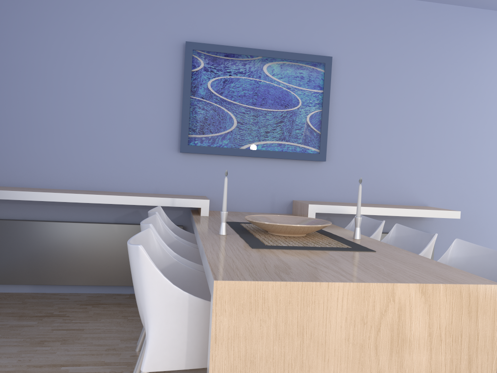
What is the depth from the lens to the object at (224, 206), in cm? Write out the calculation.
Edges: (226, 170), (222, 234)
True size across the line of sight ≈ 34.4 cm
Size in the image = √((226 − 222)² + (234 − 170)²) = 64 px
Focal length ≈ 430 px
Distance = focal length × true size ÷ size in the image = 430 × 34.4 ÷ 64 = 231.1 cm
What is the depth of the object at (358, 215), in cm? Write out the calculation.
Edges: (359, 178), (357, 239)
True size across the line of sight ≈ 34.6 cm
Size in the image = √((359 − 357)² + (239 − 178)²) = 61 px
Distance = focal length × true size ÷ size in the image = 430 × 34.6 ÷ 61 = 243.9 cm
